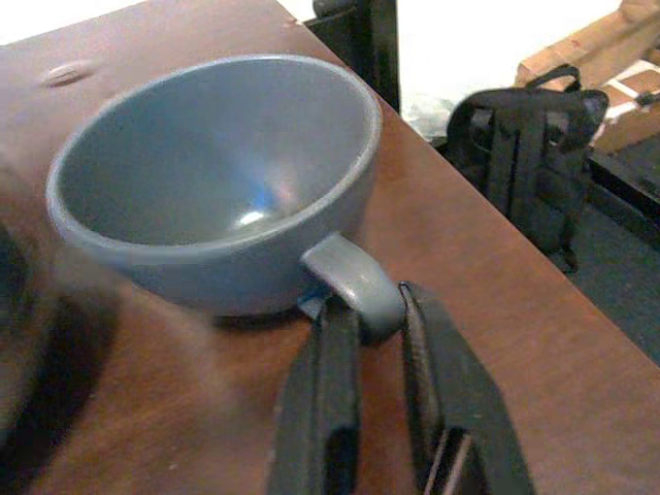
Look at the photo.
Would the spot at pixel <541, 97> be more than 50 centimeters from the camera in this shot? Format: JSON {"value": true}
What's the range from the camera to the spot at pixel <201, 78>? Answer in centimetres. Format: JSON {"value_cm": 17.2}
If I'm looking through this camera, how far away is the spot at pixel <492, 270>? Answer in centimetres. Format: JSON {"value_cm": 15.5}
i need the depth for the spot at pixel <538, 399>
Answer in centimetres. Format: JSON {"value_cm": 12.4}
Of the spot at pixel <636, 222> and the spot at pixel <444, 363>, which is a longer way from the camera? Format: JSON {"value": "spot at pixel <636, 222>"}
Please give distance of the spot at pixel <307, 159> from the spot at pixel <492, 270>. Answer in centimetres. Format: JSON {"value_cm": 8.3}
